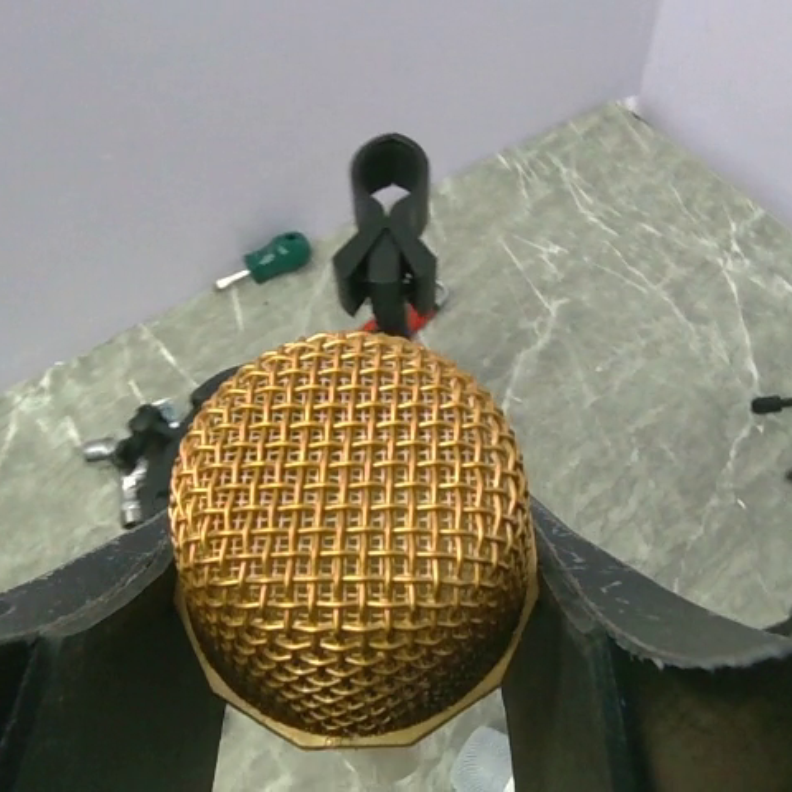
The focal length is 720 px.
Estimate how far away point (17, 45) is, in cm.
43.4
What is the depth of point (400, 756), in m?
0.444
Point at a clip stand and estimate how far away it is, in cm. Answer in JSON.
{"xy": [386, 264], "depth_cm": 36.1}
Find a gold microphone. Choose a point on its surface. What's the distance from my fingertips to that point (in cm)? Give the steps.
Where the fingertips would meet: at (373, 484), depth ≈ 14.9 cm
Gold microphone: at (353, 535), depth ≈ 9.0 cm
Forward = object depth − fingertip depth = 9.0 − 14.9 = -5.9 cm
Right of the fingertips ≈ 0.0 cm
Down from the fingertips ≈ 0.0 cm
Straight-line distance = √(forward² + right² + down²) = √((-5.9)² + 0.0² + 0.0²) = 5.9 cm
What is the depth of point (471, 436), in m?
0.099
